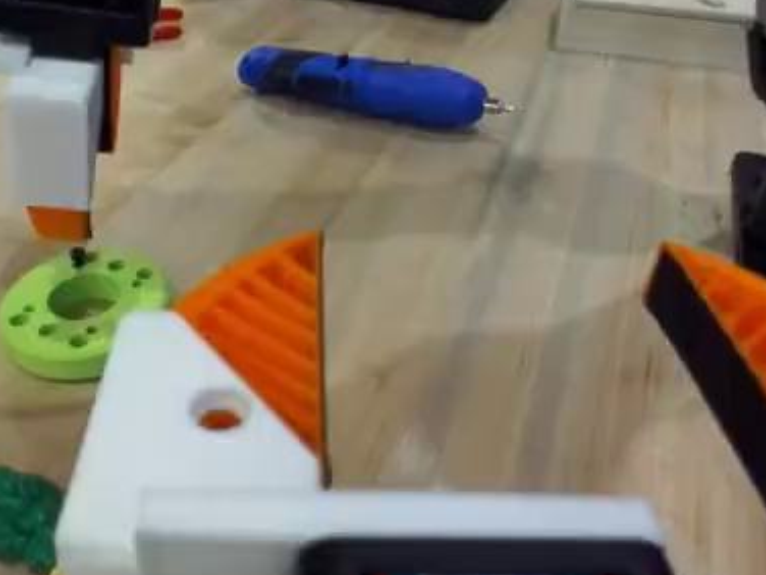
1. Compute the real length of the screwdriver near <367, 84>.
22.9 cm.
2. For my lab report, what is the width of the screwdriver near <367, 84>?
4.6 cm.
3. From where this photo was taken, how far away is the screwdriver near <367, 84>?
58.4 cm.
